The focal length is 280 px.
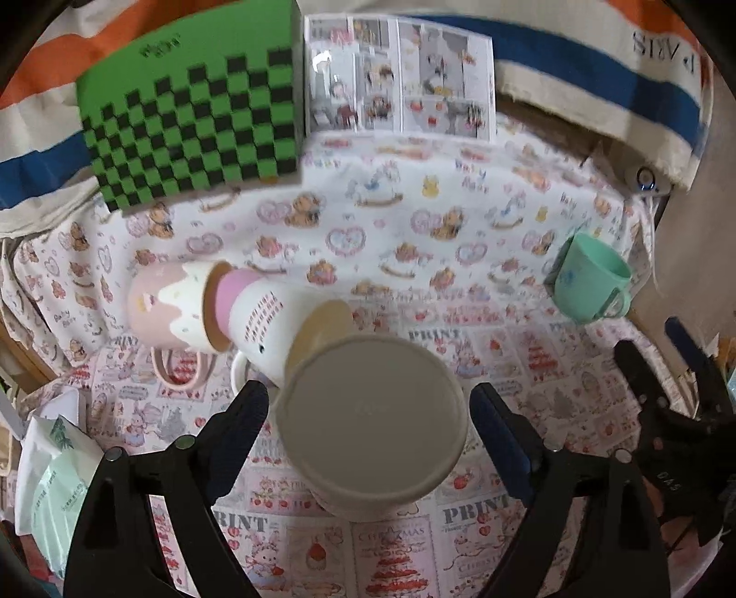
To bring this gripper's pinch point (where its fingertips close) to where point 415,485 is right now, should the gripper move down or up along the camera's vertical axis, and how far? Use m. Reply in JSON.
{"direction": "down", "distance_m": 0.024}

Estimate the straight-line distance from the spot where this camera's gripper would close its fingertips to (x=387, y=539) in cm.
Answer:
11.7

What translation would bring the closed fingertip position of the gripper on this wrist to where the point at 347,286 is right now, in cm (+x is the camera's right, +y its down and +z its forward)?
(-1.9, -5.6, 15.8)

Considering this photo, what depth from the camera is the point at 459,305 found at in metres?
0.293

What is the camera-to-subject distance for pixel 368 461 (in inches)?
3.33

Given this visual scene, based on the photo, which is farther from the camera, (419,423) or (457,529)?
(457,529)

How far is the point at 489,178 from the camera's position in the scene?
0.696 feet

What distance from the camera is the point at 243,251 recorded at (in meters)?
0.238

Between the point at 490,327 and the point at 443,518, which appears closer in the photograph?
the point at 443,518

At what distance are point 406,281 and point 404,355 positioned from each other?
18.9 centimetres

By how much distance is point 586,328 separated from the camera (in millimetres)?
276

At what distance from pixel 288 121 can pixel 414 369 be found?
0.529 feet

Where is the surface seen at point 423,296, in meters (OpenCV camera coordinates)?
(0.061, -0.012, 0.301)

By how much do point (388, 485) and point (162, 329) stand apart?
204 mm

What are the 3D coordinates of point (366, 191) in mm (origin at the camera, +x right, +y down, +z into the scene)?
(0, -92, 212)

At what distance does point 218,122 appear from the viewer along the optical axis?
0.133 meters

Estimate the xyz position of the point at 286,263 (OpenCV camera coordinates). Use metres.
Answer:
(-0.075, -0.041, 0.256)

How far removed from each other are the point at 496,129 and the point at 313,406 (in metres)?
0.358

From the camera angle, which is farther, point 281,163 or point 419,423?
point 281,163

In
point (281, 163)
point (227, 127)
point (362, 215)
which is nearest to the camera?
point (227, 127)

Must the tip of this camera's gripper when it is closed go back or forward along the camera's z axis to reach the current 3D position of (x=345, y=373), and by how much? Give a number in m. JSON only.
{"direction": "back", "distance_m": 0.022}

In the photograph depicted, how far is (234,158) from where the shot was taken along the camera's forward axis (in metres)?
0.156

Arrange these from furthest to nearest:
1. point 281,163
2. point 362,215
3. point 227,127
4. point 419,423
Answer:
point 362,215 > point 281,163 > point 227,127 > point 419,423

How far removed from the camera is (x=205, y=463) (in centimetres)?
6.2

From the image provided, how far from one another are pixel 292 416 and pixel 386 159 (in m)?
0.190

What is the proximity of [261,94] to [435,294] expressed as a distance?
9.92 inches

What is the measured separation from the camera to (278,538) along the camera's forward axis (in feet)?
0.436
